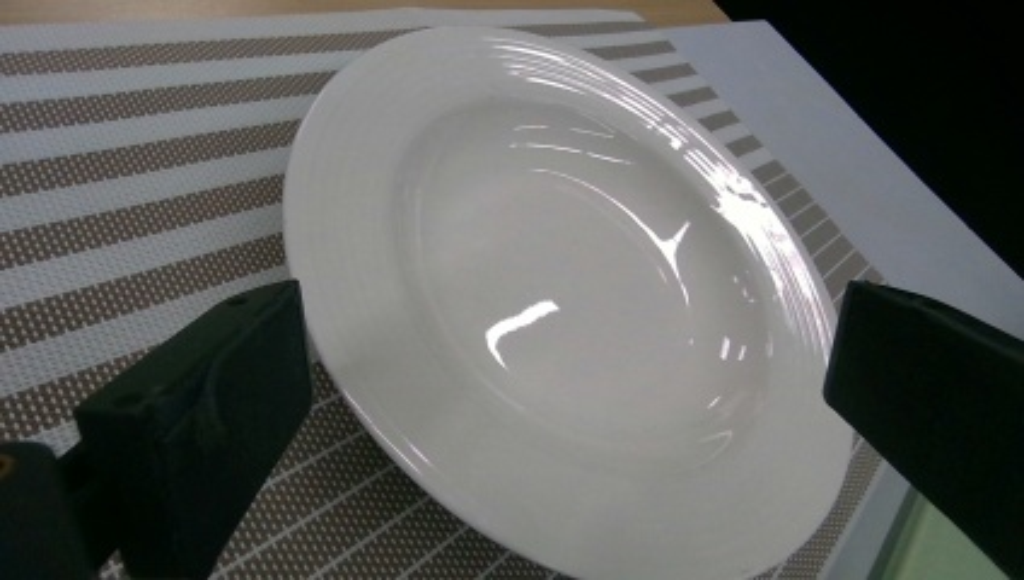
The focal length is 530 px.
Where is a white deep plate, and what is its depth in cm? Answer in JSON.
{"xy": [571, 315], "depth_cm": 19.7}
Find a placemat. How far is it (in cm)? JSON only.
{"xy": [155, 109], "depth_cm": 17.4}
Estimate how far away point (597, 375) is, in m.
0.186
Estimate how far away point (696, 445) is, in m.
0.173
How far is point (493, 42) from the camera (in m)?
0.212
